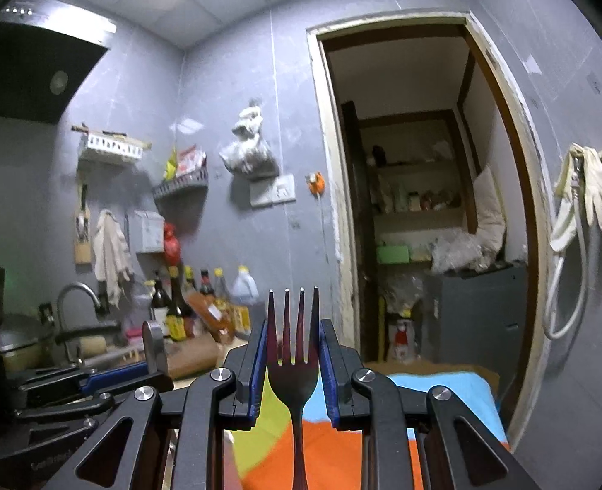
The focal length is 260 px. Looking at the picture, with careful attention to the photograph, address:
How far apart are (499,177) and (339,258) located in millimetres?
1179

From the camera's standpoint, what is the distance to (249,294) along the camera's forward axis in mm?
821

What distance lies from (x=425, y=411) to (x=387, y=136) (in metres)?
2.238

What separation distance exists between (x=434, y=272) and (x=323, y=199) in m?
0.724

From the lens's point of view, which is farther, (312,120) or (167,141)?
(167,141)

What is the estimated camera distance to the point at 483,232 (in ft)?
4.336

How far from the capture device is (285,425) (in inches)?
13.23

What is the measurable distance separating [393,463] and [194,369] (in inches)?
23.50

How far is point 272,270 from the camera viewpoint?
874mm

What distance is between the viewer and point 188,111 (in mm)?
1059

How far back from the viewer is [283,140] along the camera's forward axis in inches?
33.78

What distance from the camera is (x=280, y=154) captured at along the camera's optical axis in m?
0.862

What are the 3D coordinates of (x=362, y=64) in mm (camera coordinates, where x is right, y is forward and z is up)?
(447, 1424, 1270)

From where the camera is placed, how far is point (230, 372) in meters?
0.077

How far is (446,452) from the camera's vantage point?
4.0 centimetres

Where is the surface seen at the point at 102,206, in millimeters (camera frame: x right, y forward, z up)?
(-742, 736, 158)

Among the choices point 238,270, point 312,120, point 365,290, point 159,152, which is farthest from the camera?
point 365,290

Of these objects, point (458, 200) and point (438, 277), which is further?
point (458, 200)

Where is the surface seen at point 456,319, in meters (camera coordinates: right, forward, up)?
(0.695, 0.943, -0.318)

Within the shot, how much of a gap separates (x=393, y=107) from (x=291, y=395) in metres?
2.280

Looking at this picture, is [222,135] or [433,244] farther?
[433,244]

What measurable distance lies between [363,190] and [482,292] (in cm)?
95.6

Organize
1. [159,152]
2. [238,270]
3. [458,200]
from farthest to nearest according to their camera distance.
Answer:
[458,200], [159,152], [238,270]
